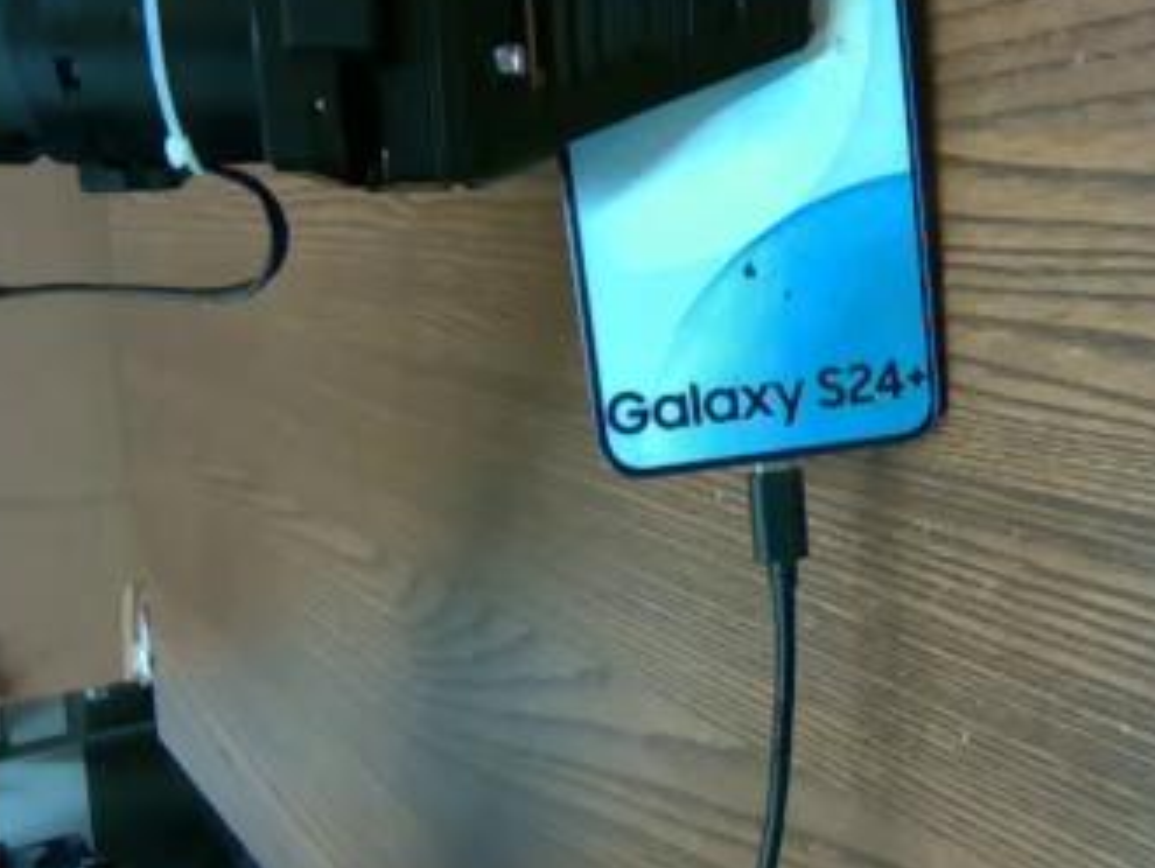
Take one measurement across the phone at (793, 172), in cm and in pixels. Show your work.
Physical size ≈ 7.7 cm
Endpoints: (570, 194), (918, 160)
Apparent size = √((918 - 570)² + (194 - 160)²) = 350 px
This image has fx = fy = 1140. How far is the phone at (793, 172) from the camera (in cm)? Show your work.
Depth = focal length · physical size / apparent size = 1140 · 7.7 / 350 = 25.1 cm
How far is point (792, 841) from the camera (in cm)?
31.4
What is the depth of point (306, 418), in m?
0.558
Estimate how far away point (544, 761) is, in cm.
41.7
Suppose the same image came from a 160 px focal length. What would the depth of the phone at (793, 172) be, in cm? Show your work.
Depth = focal length · physical size / apparent size = 160 · 7.7 / 350 = 3.5 cm
